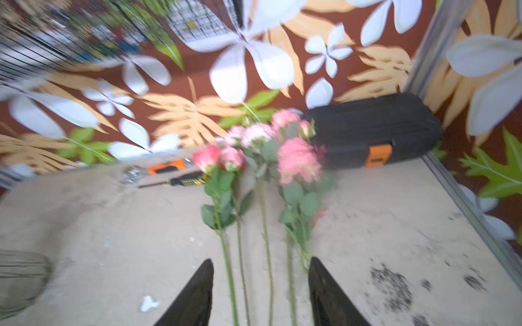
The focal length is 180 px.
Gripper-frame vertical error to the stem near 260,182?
down by 13.3 centimeters

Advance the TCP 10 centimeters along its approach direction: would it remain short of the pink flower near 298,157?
yep

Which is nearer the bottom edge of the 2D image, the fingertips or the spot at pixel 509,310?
the spot at pixel 509,310

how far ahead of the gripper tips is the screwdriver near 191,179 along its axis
29.6 centimeters

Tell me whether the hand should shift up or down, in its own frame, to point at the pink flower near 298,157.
down

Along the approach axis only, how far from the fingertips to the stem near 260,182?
28.6 centimeters

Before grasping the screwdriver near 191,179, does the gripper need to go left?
yep

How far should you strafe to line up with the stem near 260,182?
left by 0.3 centimeters

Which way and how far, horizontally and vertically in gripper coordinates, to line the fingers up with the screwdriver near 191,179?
left by 16.1 centimeters, down by 13.2 centimeters

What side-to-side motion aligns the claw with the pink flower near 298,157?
right by 6.4 centimeters

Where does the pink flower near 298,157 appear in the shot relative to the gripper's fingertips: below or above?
above

